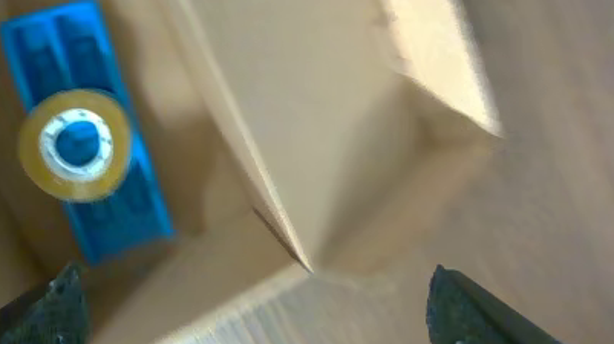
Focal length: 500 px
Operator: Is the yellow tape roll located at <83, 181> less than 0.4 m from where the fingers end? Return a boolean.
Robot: True
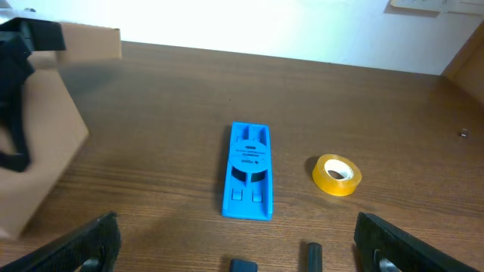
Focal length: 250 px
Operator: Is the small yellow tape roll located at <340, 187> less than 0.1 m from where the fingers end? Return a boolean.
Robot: False
